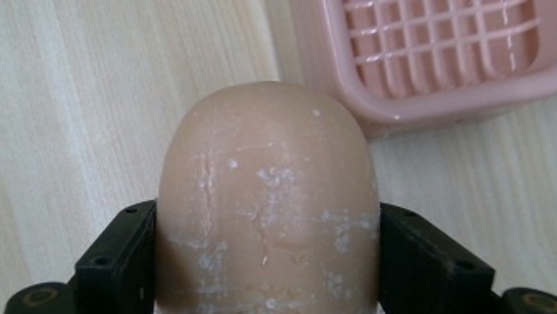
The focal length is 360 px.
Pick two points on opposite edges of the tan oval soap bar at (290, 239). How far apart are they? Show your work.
Actual size ≈ 4.9 cm
Edges: (157, 239), (377, 239)
Size in pixels = 377 - 157 = 220 px
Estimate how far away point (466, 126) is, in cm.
14.4
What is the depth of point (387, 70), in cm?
12.4
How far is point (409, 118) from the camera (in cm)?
11.2
